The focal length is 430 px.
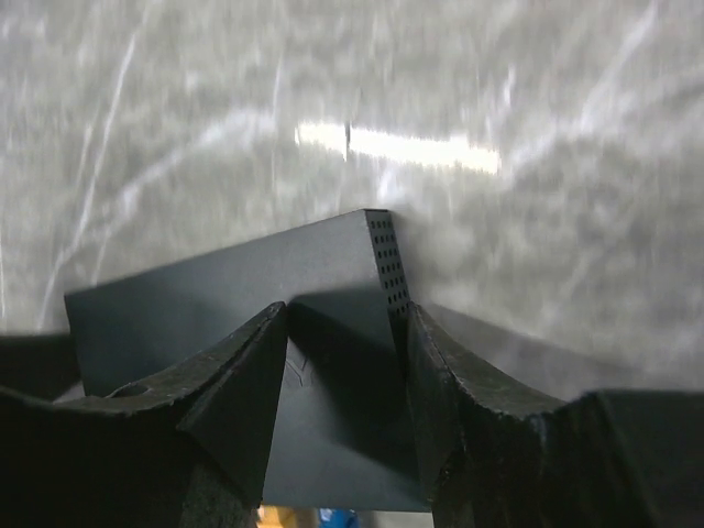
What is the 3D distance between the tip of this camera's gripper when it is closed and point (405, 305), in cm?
2.1

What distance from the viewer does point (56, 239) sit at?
0.239 meters

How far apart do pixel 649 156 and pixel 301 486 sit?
15.6cm

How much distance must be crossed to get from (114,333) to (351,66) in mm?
151

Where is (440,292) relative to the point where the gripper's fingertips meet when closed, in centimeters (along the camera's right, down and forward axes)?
(3.4, -0.8, 0.4)

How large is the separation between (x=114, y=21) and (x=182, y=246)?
0.114 m

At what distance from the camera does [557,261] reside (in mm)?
137

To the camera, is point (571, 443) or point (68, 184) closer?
point (571, 443)

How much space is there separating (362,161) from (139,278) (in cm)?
10.6

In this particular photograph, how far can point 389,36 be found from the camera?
152 millimetres

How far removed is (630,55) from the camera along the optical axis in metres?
0.124

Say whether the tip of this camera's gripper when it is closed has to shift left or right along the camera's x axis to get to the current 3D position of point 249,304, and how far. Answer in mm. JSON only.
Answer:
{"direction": "left", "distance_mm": 35}

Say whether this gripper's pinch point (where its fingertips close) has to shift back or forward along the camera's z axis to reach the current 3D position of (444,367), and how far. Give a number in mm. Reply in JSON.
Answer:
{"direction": "back", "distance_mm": 59}

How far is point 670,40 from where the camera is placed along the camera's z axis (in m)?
0.120

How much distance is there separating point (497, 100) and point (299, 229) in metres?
0.078

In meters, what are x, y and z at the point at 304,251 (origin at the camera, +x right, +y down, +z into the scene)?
(-0.019, -0.004, 0.148)

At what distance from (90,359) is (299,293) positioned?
11.8 centimetres

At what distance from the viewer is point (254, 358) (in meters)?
0.106

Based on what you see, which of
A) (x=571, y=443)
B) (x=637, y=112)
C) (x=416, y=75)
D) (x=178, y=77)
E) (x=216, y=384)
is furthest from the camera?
(x=178, y=77)

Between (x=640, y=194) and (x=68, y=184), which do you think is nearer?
(x=640, y=194)

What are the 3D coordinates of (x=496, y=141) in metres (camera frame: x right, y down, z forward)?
(0.045, -0.039, 0.141)

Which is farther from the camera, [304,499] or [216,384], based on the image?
[304,499]

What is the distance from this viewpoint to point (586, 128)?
13.0 centimetres

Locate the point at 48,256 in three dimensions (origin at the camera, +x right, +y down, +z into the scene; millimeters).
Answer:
(-177, -3, 243)

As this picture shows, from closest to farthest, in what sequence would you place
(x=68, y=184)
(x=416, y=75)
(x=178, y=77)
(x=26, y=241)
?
(x=416, y=75) < (x=178, y=77) < (x=68, y=184) < (x=26, y=241)

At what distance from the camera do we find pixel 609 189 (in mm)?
129

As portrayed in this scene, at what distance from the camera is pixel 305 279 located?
14.9cm
